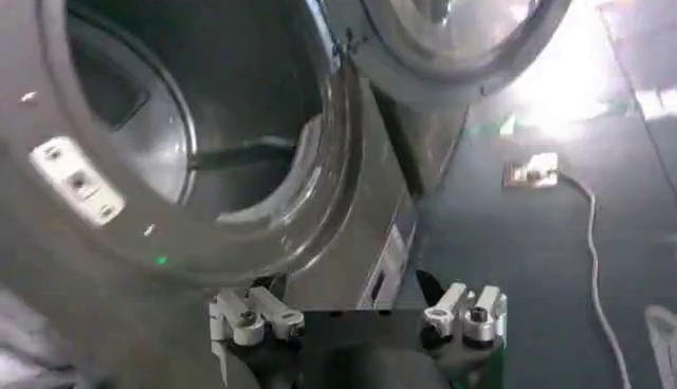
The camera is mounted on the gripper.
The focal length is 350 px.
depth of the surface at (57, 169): 32.3 centimeters
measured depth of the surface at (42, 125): 31.5 centimeters
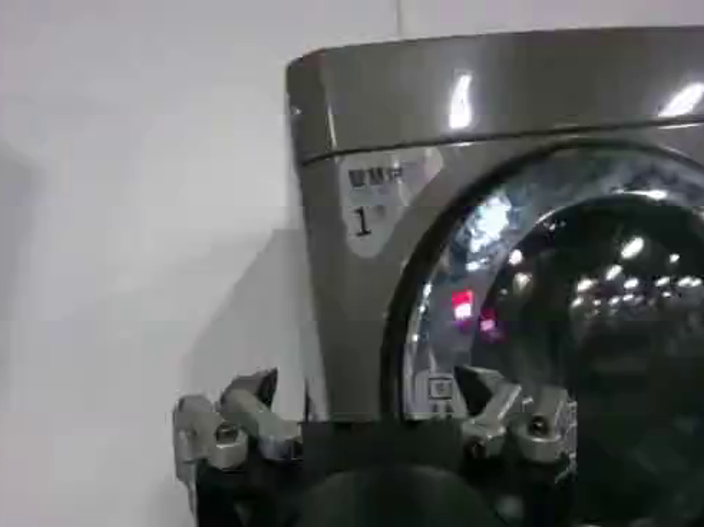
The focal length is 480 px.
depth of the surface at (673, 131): 62.0 centimeters
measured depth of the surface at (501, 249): 55.7 centimeters
